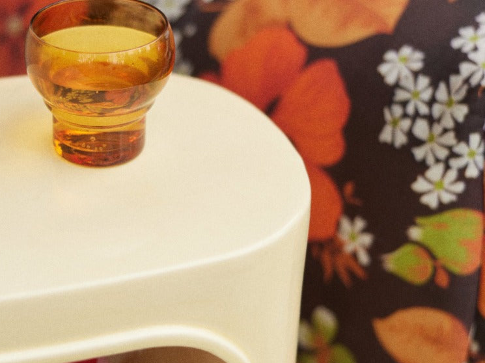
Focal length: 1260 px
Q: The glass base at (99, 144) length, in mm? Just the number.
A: 52
